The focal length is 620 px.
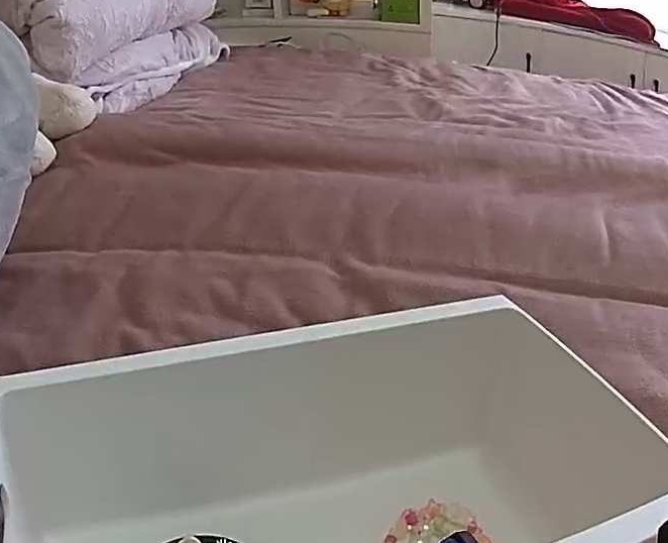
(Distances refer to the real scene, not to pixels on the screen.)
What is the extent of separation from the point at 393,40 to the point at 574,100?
51.2 centimetres

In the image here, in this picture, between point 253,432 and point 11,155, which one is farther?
point 11,155

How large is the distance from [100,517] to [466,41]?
1793 millimetres

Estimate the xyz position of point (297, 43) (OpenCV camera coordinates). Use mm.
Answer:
(-68, -578, 1503)

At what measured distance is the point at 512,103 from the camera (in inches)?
42.56

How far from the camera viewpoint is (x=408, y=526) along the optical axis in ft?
1.049

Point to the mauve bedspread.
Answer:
(425, 197)

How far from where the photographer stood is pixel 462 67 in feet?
4.431

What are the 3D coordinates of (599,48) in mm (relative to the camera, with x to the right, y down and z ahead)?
(860, -704, 1732)

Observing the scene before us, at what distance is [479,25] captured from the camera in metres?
1.761

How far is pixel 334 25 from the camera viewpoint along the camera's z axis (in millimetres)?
1481

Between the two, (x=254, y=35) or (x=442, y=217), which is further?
(x=254, y=35)

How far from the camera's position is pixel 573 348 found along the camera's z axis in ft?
1.468

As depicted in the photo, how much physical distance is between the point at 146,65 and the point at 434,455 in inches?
36.70

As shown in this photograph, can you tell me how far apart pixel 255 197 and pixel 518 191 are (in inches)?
11.15

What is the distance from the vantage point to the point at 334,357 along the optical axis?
320 millimetres

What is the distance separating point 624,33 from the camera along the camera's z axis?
1723 mm
